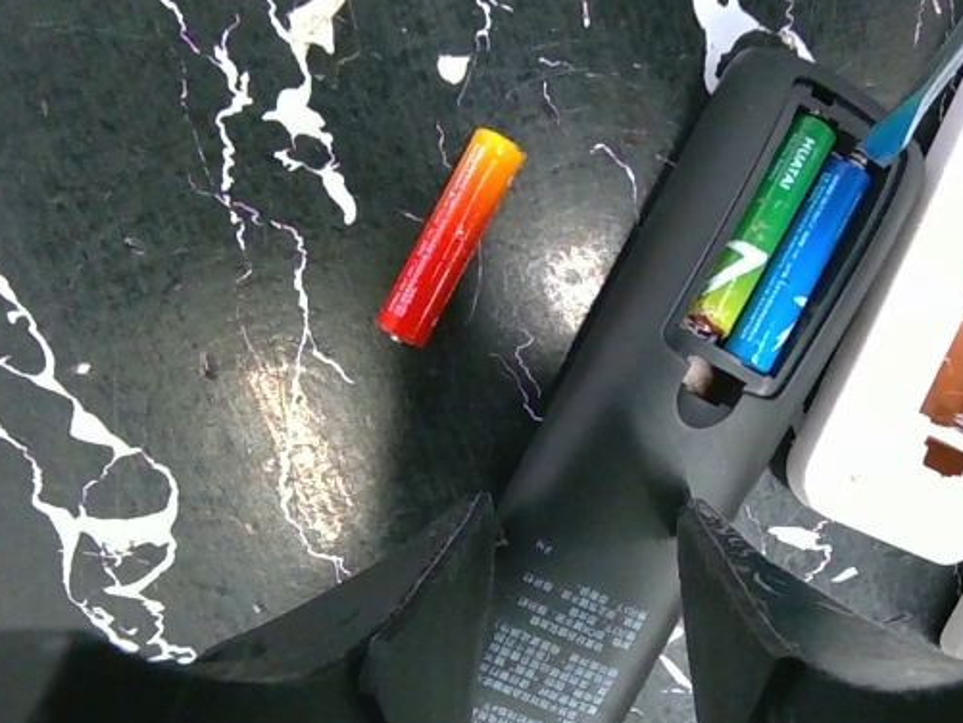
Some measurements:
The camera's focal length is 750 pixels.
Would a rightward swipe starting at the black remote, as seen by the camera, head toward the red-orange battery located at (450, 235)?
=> no
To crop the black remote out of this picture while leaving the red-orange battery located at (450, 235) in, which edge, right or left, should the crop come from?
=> right
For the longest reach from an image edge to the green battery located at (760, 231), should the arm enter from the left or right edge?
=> left
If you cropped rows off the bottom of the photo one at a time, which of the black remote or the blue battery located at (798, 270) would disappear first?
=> the black remote
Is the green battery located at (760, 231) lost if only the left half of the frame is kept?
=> yes
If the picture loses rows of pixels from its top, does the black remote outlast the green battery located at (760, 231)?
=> yes
